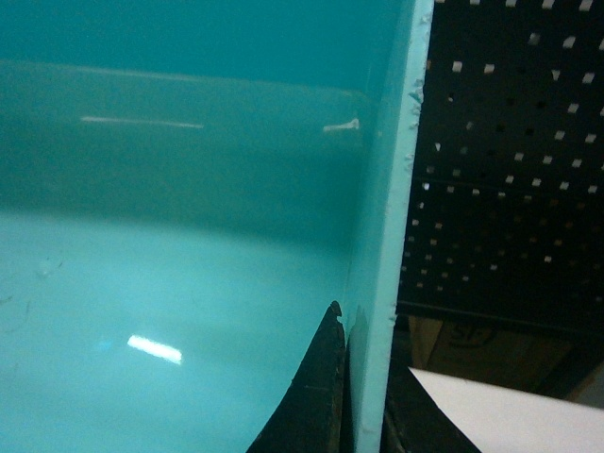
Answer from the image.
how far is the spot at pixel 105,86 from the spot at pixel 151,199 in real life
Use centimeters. 5.9 cm.
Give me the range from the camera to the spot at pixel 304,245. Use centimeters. 16.5 cm.
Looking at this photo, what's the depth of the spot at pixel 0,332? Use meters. 0.166 m.
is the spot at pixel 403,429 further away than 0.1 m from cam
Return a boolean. False
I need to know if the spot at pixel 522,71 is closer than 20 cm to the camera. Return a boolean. False
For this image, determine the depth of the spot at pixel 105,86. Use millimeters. 181 mm.
